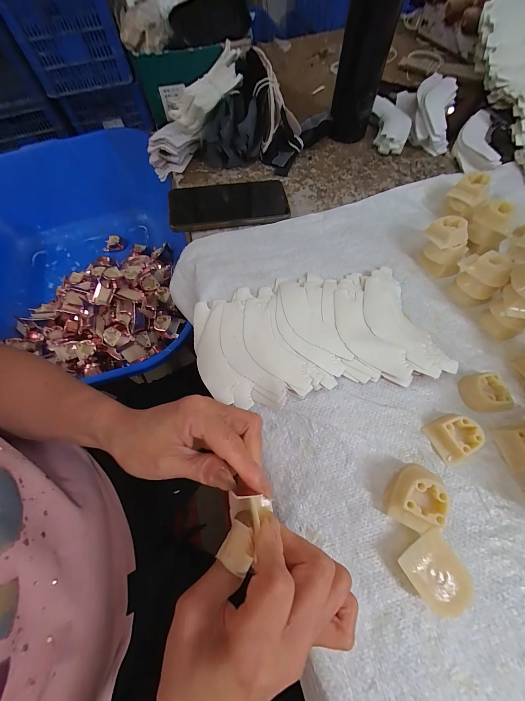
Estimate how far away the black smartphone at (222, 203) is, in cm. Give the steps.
Edge pixels: (169, 212), (287, 200)
Actual size across the view ≈ 16.6 cm
Size in pixels = √((287 - 169)² + (212 - 200)²) = 119 px
Focal length ≈ 270 px
Distance = focal length × actual size / size in pixels = 270 × 16.6 / 119 = 37.7 cm
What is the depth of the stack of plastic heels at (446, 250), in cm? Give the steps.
Edge pixels: (443, 216), (443, 277)
Actual size across the view ≈ 7.3 cm
Size in pixels = 277 - 216 = 61 px
Distance = focal length × actual size / size in pixels = 270 × 7.3 / 61 = 32.3 cm
